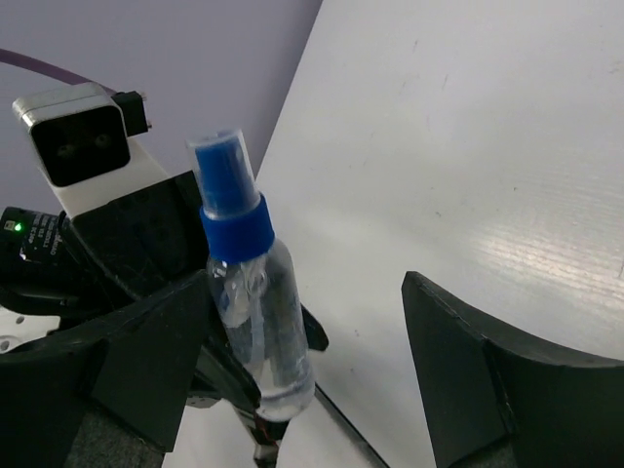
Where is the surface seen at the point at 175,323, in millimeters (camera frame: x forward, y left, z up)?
(113, 43, -27)

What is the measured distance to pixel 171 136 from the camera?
682mm

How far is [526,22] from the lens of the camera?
36.0 cm

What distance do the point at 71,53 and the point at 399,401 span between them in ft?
2.181

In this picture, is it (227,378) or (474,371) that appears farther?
(227,378)

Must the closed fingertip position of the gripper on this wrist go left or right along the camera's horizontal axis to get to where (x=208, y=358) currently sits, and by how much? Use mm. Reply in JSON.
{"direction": "left", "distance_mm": 42}

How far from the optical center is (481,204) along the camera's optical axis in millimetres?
350

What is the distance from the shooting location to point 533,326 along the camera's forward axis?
28.9cm

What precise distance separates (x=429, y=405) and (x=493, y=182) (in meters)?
0.281

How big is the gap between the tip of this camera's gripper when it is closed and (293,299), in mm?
9

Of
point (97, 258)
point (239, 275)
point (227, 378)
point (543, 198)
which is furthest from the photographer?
point (543, 198)

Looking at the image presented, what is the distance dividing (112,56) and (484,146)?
1.903 feet

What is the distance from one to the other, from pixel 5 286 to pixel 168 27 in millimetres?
552

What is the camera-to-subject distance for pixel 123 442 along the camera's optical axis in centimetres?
8.5

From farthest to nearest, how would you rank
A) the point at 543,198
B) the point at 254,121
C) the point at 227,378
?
1. the point at 254,121
2. the point at 543,198
3. the point at 227,378

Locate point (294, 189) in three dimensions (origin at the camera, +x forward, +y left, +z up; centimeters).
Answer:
(61.3, 4.1, 6.6)

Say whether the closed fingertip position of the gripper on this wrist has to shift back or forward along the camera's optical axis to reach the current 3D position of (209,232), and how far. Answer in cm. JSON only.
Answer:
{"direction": "back", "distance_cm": 2.4}

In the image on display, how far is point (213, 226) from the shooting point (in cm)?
12.2

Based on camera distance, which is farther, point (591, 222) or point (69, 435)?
point (591, 222)

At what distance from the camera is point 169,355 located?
0.109 metres

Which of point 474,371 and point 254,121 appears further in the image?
point 254,121

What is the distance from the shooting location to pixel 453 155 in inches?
15.28

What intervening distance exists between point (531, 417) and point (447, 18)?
48.8 centimetres

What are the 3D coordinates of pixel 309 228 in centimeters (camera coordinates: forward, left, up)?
(55.7, 1.6, 0.4)

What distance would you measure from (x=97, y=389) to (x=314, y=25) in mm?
762

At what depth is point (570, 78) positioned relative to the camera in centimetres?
31.4

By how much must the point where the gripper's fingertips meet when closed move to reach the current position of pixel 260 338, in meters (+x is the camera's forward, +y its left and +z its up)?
(0.001, 0.017, -0.023)
